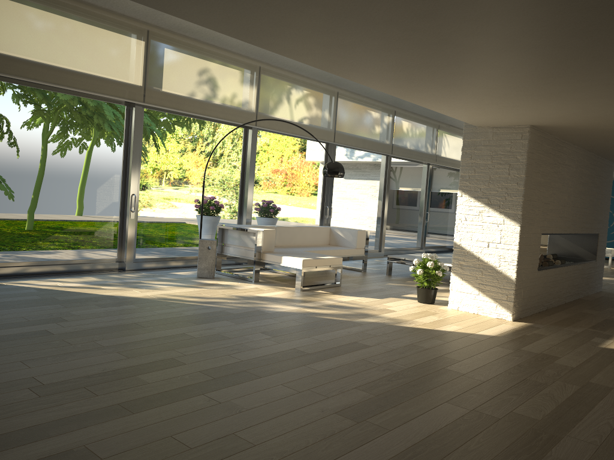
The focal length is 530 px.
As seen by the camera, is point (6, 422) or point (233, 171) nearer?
point (6, 422)

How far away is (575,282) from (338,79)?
465 centimetres

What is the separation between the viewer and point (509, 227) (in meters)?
5.32

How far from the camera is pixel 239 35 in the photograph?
117 inches

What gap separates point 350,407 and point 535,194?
145 inches

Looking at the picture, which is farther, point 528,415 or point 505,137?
point 505,137

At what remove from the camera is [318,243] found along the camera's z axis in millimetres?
8211

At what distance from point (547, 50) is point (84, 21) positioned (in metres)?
4.98

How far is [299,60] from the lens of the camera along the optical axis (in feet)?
11.3

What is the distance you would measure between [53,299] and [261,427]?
311cm

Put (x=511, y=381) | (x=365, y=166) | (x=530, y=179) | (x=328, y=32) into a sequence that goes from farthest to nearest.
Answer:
1. (x=365, y=166)
2. (x=530, y=179)
3. (x=511, y=381)
4. (x=328, y=32)

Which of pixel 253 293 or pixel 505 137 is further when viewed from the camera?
pixel 253 293

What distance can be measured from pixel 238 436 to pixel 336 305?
3163 mm

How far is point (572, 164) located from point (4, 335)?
20.0 ft

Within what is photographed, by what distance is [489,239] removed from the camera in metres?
5.46

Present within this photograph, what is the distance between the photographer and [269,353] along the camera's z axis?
11.9 ft

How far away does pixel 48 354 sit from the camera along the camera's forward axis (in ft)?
10.7

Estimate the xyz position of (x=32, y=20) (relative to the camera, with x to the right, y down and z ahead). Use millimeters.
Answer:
(-2826, -2084, 5465)

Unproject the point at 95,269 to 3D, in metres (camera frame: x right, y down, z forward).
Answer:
(-2.55, 0.56, 6.43)

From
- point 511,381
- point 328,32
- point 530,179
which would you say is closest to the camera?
point 328,32

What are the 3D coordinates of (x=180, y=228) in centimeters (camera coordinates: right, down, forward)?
(-172, 7, 725)

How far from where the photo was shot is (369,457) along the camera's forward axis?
223 centimetres

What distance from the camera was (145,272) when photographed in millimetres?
6701
